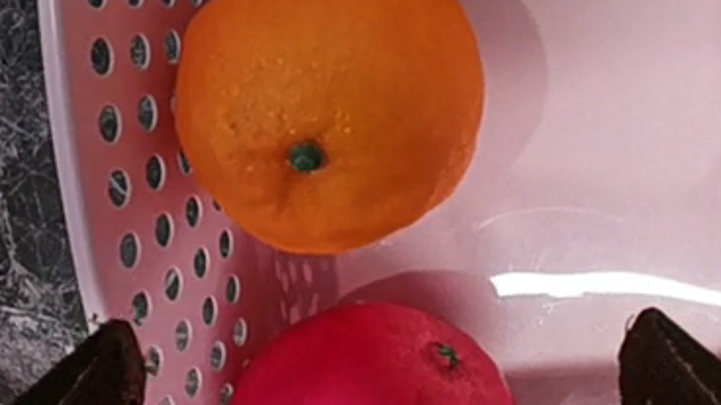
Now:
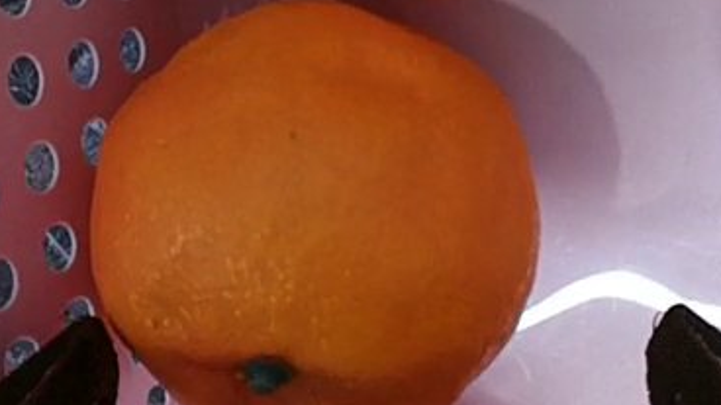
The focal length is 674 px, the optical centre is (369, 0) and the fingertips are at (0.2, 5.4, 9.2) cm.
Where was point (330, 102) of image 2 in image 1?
out of view
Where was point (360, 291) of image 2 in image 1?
[369, 86]
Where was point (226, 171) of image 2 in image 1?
[283, 17]
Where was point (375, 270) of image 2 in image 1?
[378, 73]
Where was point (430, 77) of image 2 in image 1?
out of view
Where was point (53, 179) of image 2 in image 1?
[146, 62]
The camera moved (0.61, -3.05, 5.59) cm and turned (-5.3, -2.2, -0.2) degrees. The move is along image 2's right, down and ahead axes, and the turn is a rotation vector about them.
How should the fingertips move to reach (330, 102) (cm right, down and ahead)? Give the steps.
Same point in image 1: out of view, so can't triangulate
Depth ≈ 8.8 cm
Right of the camera = (x - centre x) * depth / focal length = (330 - 369) * 8.8 / 674 = -0.5 cm
Down from the camera = (y - centre y) * depth / focal length = (102 - 0) * 8.8 / 674 = 1.3 cm
From the fingertips = (right, down, depth) - fingertips = (-0.5, 1.3, 8.8) - (0.2, 5.4, 9.2) = (-0.7, -4.1, -0.4) cm
Between the fingers? no
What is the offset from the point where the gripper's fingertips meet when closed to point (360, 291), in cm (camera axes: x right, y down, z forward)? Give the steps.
Same point in image 1: (369, 86)
Lens distortion: noticeable, but triangulation still works here
Corrected for the turn = (369, 86) rotated by (5.3, 2.2, 0.2) degrees = (395, 23)
Parallax in y = 23 - 291 = -268 px
Pixels from centre = 23 - 0 = 23 px
Depth = (focal length * move down - pixels from centre * move ahead) / parallax = (674 * (-3.05) - 23 * 5.59) / (-268) = (-2055.7 - 128.57) / (-268) = -2184.27 / (-268) = 8.2 cm
Right of the camera ≈ -0.1 cm
Down from the camera ≈ 3.8 cm
From the fingertips = (right, down, depth) - fingertips = (-0.1, 3.8, 8.2) - (0.2, 5.4, 9.2) = (-0.3, -1.6, -1.0) cm
Between the fingers? no
